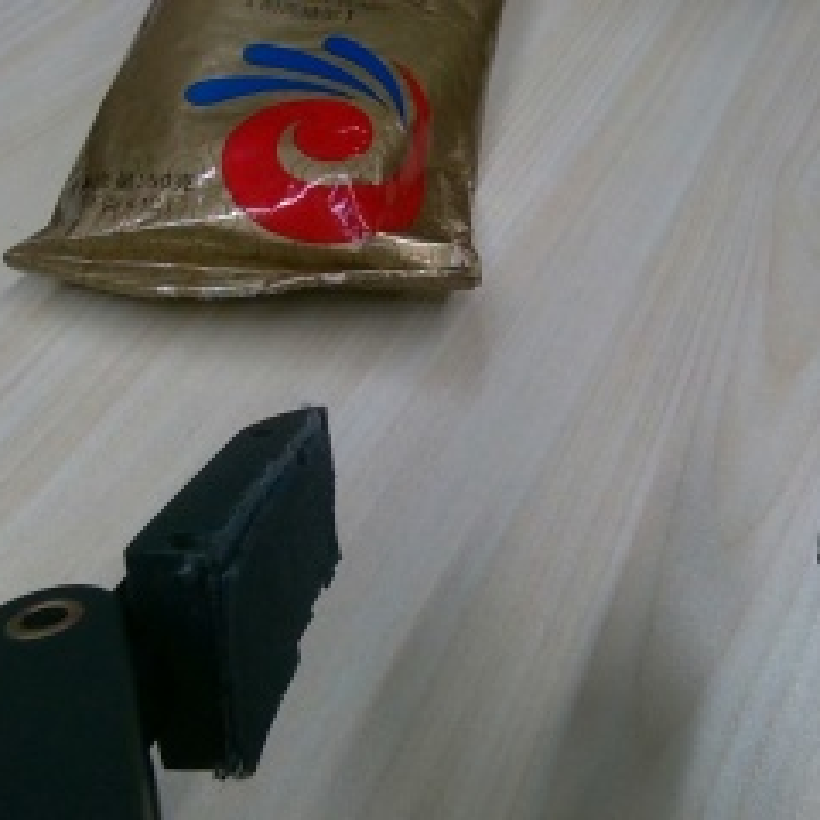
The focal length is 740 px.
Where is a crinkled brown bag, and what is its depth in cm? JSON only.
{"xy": [271, 179], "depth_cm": 15.0}
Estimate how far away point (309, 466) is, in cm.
8.6
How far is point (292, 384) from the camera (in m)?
0.152
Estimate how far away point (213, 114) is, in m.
0.157
